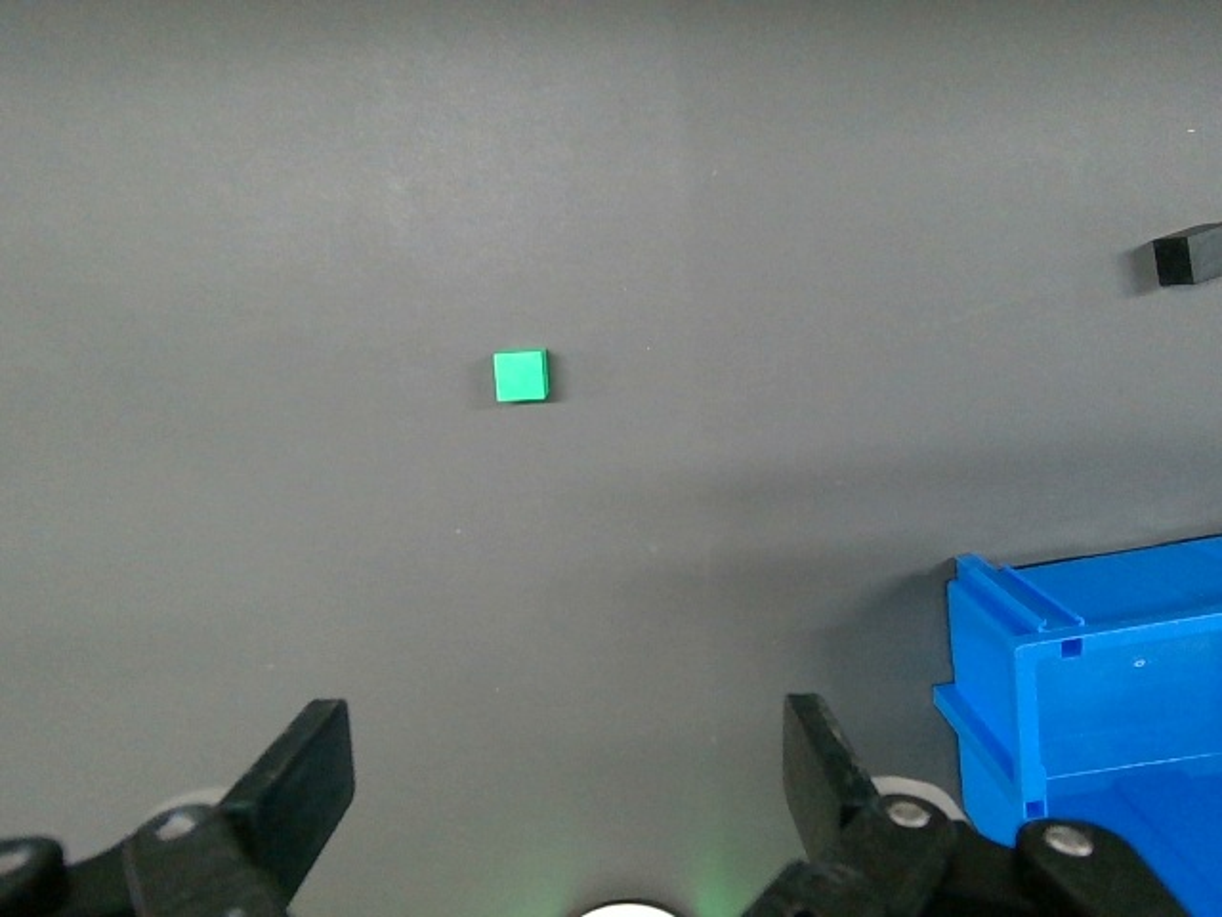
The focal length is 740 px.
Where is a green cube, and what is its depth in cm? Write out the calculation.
Location: (520, 377)
Opposite edges: (493, 378), (548, 375)
Size in pixels = sqrt((548 - 493)^2 + (378 - 375)^2) = 55 px
Physical size: about 4.1 cm
Depth = focal length * physical size / size in pixels = 740 * 4.1 / 55 = 55.2 cm
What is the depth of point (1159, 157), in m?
0.539
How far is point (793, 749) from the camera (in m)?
0.143
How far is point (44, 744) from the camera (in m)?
0.645
